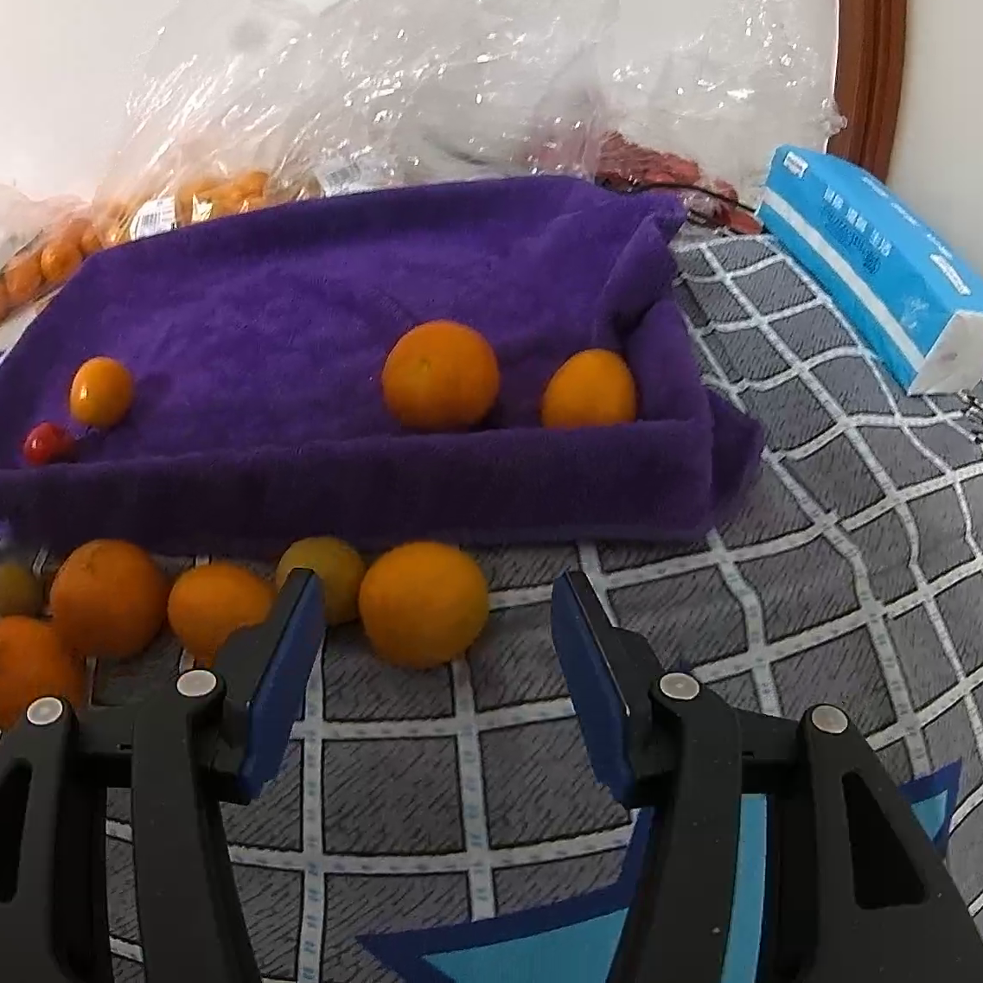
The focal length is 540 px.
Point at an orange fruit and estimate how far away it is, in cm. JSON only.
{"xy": [438, 376], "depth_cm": 17.5}
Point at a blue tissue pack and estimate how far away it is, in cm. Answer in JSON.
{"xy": [823, 200], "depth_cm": 20.7}
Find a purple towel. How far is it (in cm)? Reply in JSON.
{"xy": [256, 328], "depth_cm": 25.6}
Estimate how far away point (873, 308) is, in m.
0.190
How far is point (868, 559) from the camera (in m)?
0.132
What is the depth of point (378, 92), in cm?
28.2
